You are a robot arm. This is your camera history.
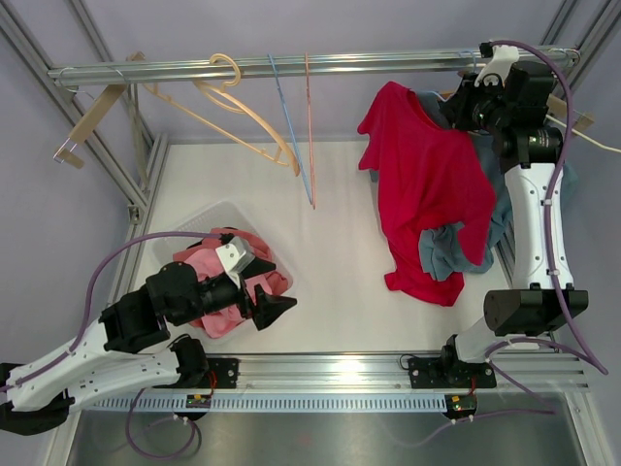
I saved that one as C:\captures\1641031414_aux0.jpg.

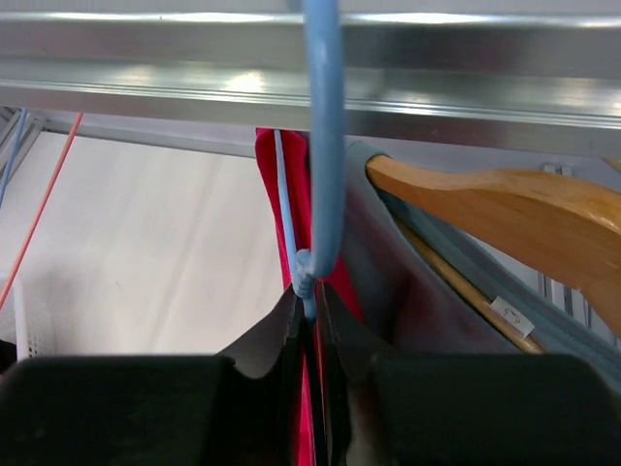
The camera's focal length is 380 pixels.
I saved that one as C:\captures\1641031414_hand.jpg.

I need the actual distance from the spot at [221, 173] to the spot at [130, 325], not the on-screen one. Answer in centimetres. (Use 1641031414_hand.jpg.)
29.5
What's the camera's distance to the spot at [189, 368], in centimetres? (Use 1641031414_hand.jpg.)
3.7
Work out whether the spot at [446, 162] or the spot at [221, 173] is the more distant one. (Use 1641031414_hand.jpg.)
spot at [221, 173]
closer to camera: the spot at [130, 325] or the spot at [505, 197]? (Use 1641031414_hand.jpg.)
spot at [505, 197]
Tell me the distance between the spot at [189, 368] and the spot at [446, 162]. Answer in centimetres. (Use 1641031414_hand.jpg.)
59.3
